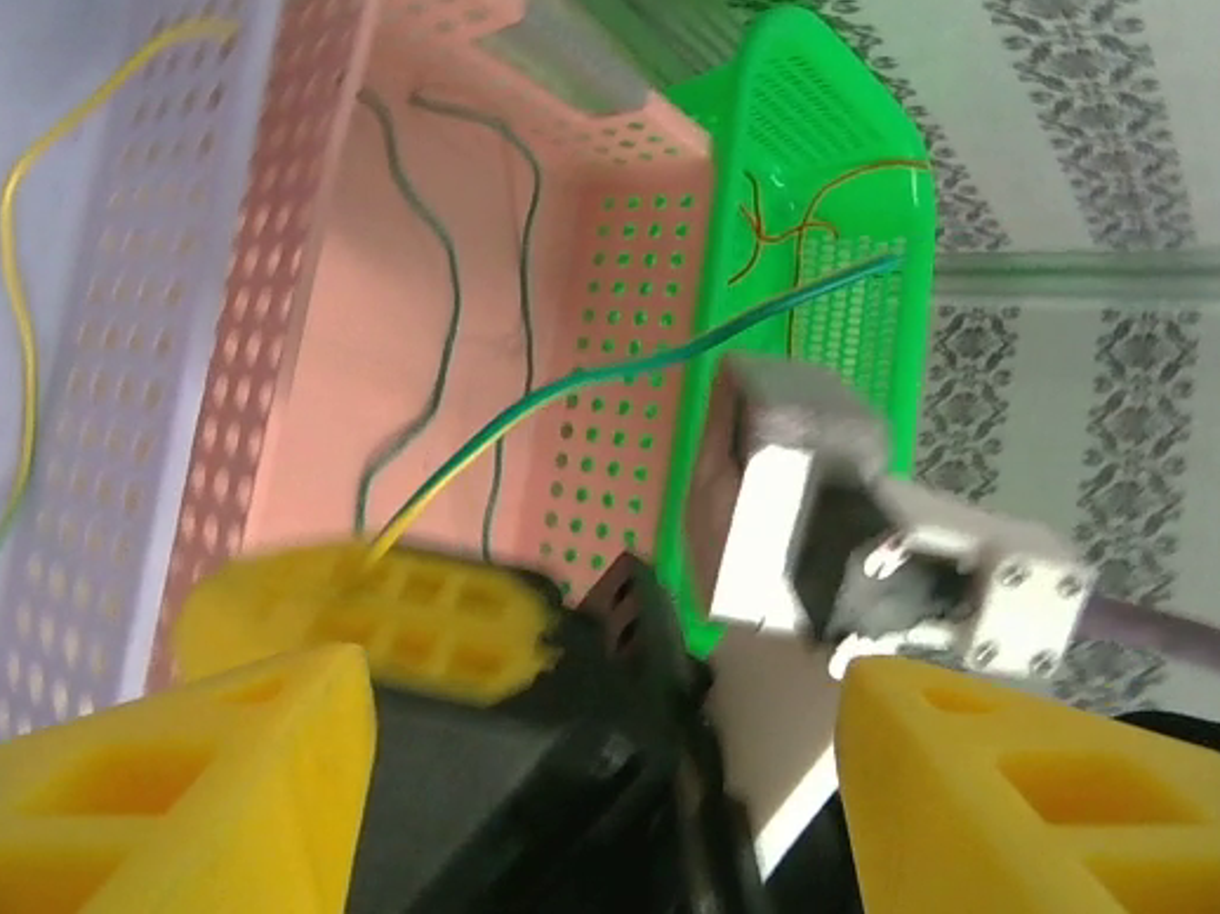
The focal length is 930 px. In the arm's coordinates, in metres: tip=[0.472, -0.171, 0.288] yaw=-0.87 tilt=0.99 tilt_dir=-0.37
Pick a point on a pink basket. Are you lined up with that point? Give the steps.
Pink basket: at (615, 232)
Where the gripper would land if lowered straight down: left of the picture
Offset right in the picture ~ 0.309 m
Offset up in the picture ~ 0.081 m
Picture right, in the arm's axes = (cos(yaw), sin(yaw)) = (cos(-0.87), sin(-0.87)) = (0.645, -0.764)
Picture up, in the arm's axes = (-sin(yaw), cos(yaw)) = (0.764, 0.645)
Move = offset right * picture right + offset up * picture up = 0.309 * (0.645, -0.764) + 0.081 * (0.764, 0.645) = (0.261, -0.184) m
Target = tip + move = (0.472, -0.171) + (0.261, -0.184) = (0.733, -0.355) m
Distance to move = sqrt(0.261**2 + (-0.184)**2) = 0.319 m
Lined up (within 0.02 m)? 0.319 >= 0.02, so no
